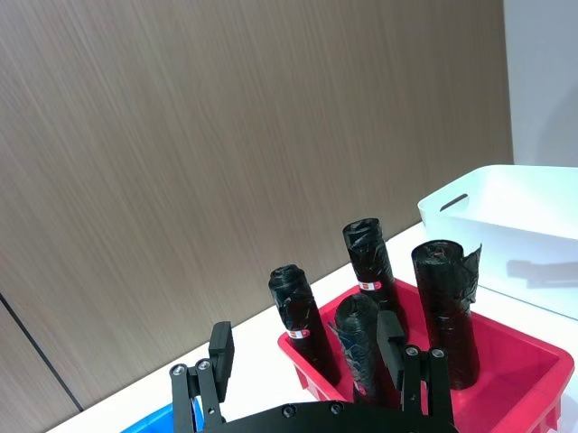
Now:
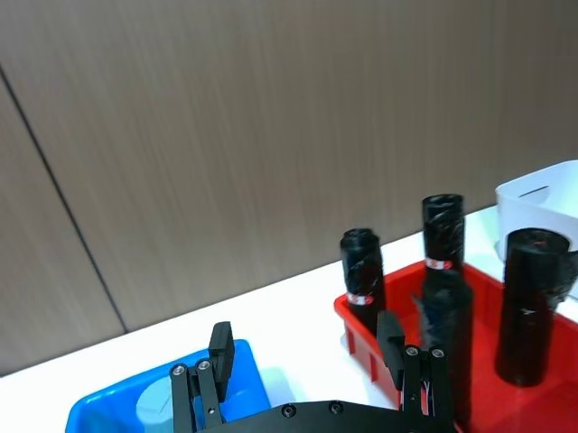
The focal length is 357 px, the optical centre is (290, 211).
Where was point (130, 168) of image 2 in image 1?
[62, 243]
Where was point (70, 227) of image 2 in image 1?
[5, 313]
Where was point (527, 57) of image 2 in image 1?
[428, 81]
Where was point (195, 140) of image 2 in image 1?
[125, 205]
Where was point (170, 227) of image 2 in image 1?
[113, 294]
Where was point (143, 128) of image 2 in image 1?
[70, 202]
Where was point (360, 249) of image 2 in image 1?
[288, 286]
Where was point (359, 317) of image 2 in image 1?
[301, 350]
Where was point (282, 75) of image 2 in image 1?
[201, 132]
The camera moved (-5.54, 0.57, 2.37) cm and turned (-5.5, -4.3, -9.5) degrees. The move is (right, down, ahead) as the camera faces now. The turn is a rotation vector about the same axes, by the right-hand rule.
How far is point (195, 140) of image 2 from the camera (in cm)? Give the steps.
Match in image 1: (125, 205)
Lens distortion: small
Corrected for the turn = (125, 205) rotated by (5.5, 4.3, 9.5) degrees = (161, 147)
Shift in x = 161 - 195 = -34 px
Pixels from centre = 161 - 290 = -129 px
Depth = (focal length · move right - pixels from centre · move ahead) / shift = (357 · (-5.54) - (-129) · 2.37) / (-34) = (-1977.78 - (-305.73)) / (-34) = -1672.05 / (-34) = 49.2 cm
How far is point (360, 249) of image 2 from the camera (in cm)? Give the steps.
Match in image 1: (288, 286)
Lens distortion: small
Corrected for the turn = (288, 286) rotated by (5.5, 4.3, 9.5) degrees = (305, 252)
Shift in x = 305 - 360 = -55 px
Pixels from centre = 305 - 290 = 15 px
Depth = (focal length · move right - pixels from centre · move ahead) / shift = (357 · (-5.54) - 15 · 2.37) / (-55) = (-1977.78 - 35.55) / (-55) = -2013.33 / (-55) = 36.6 cm
